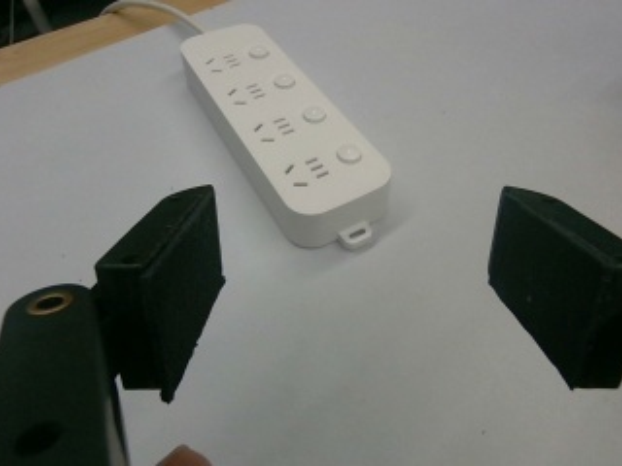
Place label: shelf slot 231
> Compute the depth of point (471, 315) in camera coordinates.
22.3 cm.
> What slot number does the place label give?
Slot 231
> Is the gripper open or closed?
The gripper is open.
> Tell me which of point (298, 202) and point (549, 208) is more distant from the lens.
Point (298, 202).
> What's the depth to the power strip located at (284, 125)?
26.9 cm.
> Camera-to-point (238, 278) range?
24.1 cm.
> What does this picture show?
A white power strip lies on a pale surface, with the dark jaws of a gripper in the foreground.
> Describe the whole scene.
A white power strip with four sets of outlets and four round buttons rests on a pale surface, its cord running off toward the top left. Two dark gripper jaws stand apart on either side of the foreground. A strip of light wood-coloured edge shows in the top left corner.
